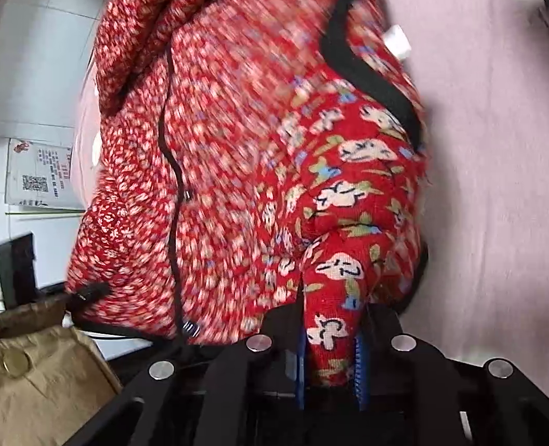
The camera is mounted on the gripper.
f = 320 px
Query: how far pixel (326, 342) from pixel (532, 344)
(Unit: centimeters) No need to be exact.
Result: 12 cm.
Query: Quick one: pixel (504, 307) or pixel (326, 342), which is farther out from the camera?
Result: Pixel (504, 307).
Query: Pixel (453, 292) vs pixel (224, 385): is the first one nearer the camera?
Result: No.
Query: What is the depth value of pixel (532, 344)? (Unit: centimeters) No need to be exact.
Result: 12 cm.
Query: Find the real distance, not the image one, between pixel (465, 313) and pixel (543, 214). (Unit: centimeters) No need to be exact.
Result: 7 cm.
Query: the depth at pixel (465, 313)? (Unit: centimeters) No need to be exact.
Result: 14 cm.
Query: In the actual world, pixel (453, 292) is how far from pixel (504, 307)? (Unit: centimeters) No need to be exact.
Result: 3 cm.
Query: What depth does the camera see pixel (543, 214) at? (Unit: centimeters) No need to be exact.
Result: 12 cm.
